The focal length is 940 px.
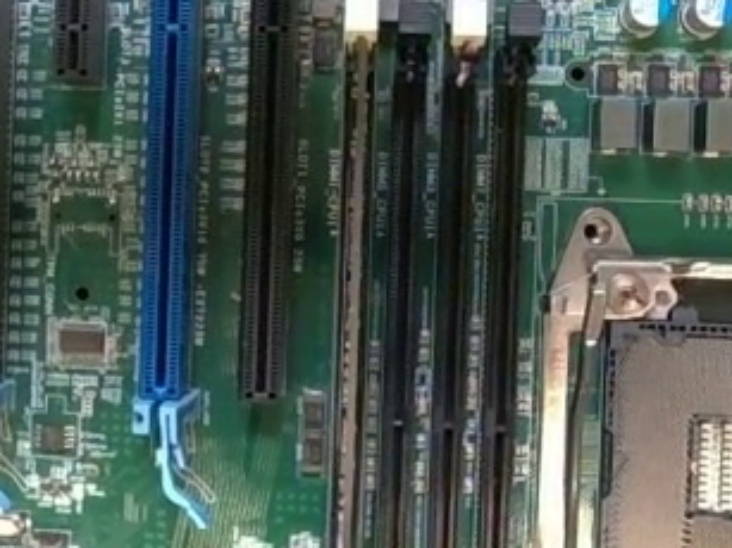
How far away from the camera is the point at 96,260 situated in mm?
198

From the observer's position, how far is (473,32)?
17.8 centimetres

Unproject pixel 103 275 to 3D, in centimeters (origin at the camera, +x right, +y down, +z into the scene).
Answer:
(-5.6, 0.0, 19.8)

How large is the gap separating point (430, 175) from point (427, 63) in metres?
0.024

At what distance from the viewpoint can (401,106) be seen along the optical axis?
193mm

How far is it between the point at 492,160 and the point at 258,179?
1.90 inches

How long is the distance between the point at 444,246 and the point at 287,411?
4.8cm

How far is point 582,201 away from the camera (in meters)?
0.199

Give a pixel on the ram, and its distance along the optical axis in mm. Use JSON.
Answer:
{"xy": [356, 296], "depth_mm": 195}

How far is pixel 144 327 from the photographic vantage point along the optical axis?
191 millimetres

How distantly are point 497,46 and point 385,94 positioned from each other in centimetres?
2.5

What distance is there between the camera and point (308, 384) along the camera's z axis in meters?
0.199

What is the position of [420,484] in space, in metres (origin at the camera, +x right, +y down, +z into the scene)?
(0.011, 0.044, 0.199)

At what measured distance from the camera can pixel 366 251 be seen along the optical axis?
7.71 inches

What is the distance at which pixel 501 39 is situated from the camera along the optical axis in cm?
19.5
